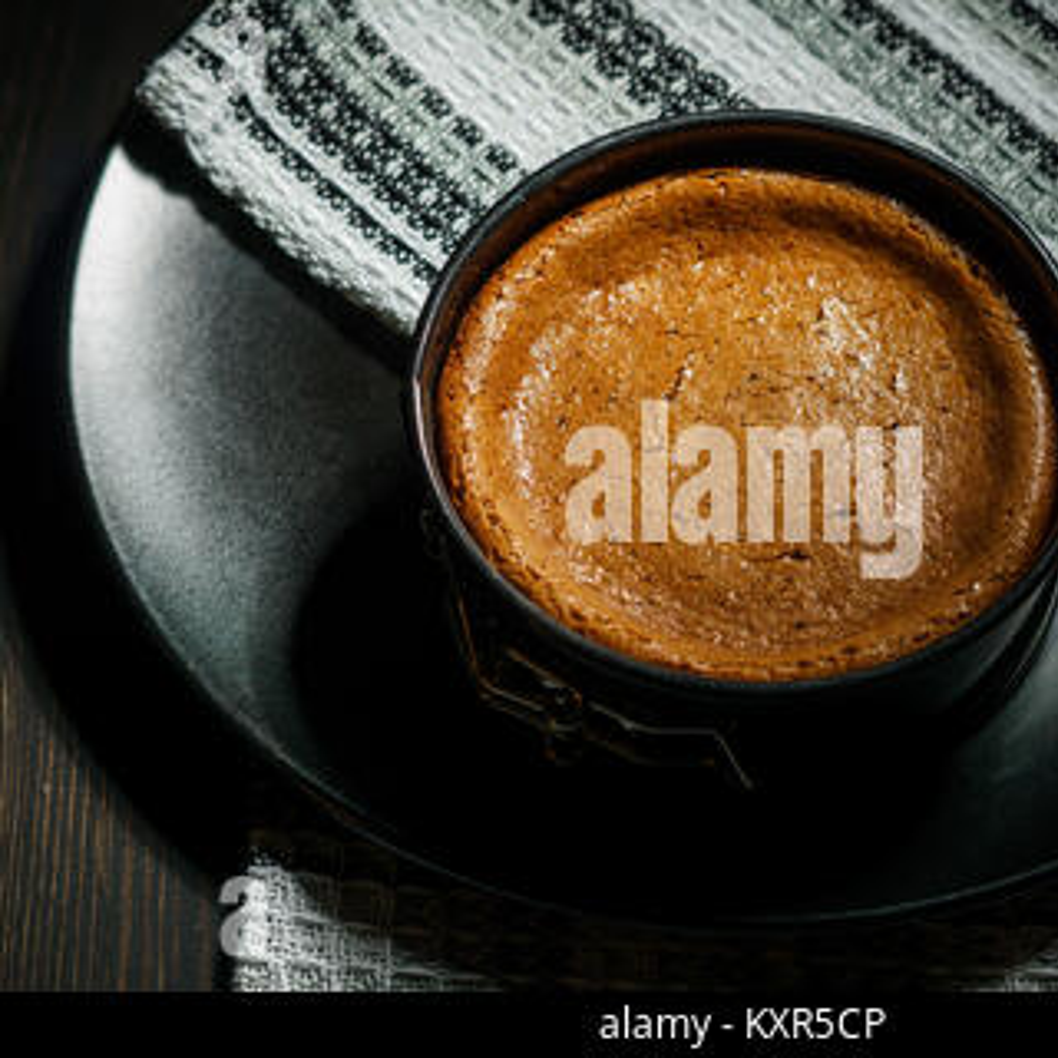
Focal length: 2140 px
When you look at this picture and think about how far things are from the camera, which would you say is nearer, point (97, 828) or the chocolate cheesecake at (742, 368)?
The chocolate cheesecake at (742, 368)
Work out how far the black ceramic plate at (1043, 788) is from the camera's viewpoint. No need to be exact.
41 cm
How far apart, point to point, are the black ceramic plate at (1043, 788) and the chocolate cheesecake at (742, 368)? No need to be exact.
10 cm
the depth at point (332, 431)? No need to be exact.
43 cm
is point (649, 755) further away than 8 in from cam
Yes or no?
Yes
